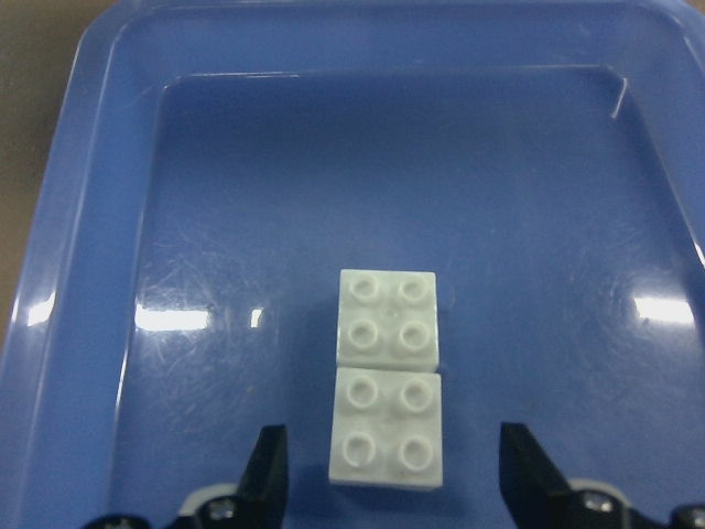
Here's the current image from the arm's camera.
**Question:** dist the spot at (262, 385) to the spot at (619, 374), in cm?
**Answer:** 12.3 cm

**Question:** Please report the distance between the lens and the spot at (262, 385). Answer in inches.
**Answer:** 6.8 in

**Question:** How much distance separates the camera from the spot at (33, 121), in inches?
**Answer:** 8.8 in

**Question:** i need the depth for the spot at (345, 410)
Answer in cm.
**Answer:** 15.1 cm

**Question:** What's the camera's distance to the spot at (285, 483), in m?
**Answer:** 0.148 m

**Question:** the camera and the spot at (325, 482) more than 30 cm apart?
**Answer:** no

